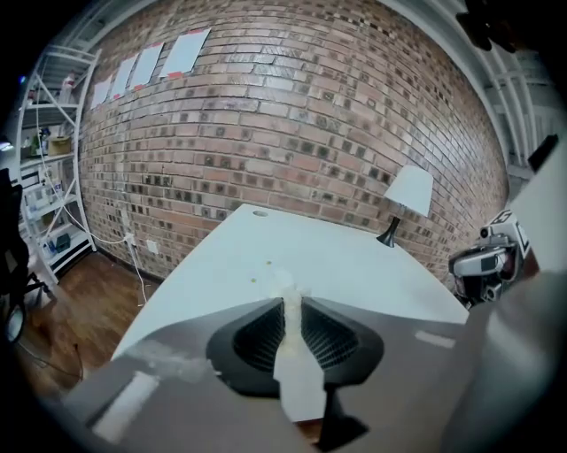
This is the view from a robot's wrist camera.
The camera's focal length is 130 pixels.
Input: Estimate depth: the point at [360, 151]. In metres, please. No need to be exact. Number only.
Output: 0.49
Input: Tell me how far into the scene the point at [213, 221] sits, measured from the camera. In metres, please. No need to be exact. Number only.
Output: 0.61
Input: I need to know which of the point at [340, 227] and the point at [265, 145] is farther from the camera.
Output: point at [340, 227]
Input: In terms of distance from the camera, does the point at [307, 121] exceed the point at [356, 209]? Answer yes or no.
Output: no
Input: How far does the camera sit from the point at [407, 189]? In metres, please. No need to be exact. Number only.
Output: 0.41
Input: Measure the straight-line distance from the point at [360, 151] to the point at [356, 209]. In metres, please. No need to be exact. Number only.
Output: 0.27
